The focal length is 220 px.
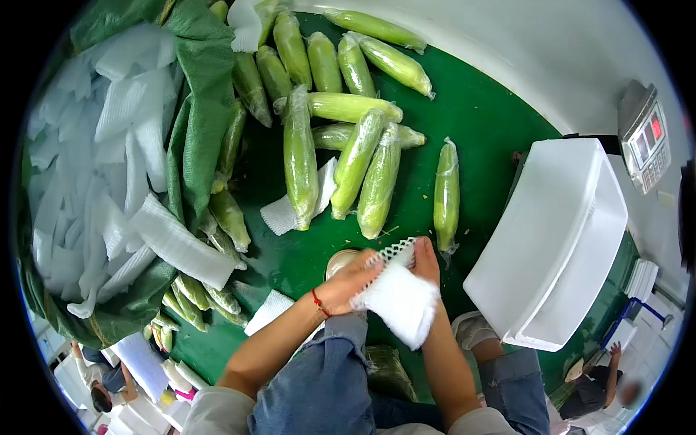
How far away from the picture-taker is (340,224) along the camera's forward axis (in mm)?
482

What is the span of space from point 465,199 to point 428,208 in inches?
3.61

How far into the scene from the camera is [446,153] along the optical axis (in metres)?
0.406

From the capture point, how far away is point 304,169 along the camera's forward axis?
1.242 ft

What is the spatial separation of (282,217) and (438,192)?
0.329m

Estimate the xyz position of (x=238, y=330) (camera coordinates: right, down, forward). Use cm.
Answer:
(-38.9, 37.6, 60.0)

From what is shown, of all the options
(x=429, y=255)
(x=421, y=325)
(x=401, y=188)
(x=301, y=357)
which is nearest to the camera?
(x=421, y=325)

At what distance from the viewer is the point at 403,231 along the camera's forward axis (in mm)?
484

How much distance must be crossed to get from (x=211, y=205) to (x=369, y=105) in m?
0.352

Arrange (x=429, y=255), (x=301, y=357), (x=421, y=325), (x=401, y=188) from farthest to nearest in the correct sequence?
(x=401, y=188), (x=429, y=255), (x=301, y=357), (x=421, y=325)

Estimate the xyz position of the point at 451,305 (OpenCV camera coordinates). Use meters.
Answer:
(0.254, 0.234, 0.525)

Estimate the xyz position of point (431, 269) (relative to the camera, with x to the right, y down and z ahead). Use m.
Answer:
(0.125, 0.086, 0.346)

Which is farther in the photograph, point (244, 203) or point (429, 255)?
point (244, 203)

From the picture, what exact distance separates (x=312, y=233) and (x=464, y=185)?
0.358 metres

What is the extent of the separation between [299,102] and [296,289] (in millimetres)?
418

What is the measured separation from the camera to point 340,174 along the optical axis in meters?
0.385

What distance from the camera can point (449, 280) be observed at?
51.2 cm

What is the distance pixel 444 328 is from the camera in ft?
1.041

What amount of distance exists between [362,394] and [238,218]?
14.62 inches

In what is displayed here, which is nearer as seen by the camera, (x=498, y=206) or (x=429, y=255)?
(x=429, y=255)

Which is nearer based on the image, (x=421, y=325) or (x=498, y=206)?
(x=421, y=325)

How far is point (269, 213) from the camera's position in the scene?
460 mm

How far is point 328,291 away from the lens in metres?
0.329
